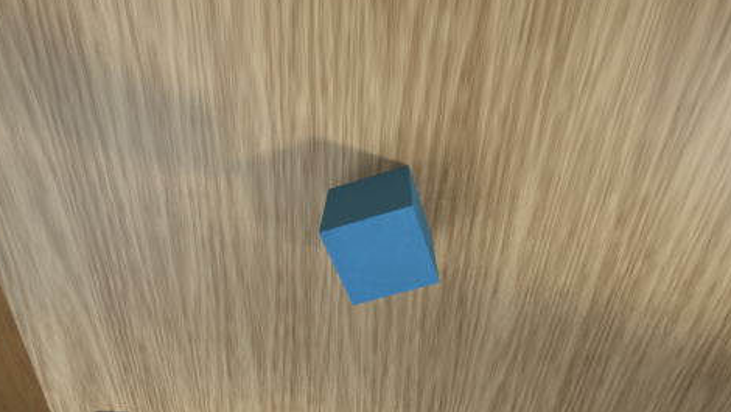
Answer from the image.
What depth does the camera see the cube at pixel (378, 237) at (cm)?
16.1 cm

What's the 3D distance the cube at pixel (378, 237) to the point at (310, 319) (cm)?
7.6 cm

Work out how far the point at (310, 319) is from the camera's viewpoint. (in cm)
21.9 cm

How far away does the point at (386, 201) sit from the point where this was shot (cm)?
16.4 cm

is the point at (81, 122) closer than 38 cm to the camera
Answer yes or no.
yes

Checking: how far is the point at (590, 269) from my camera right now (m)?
0.202 m

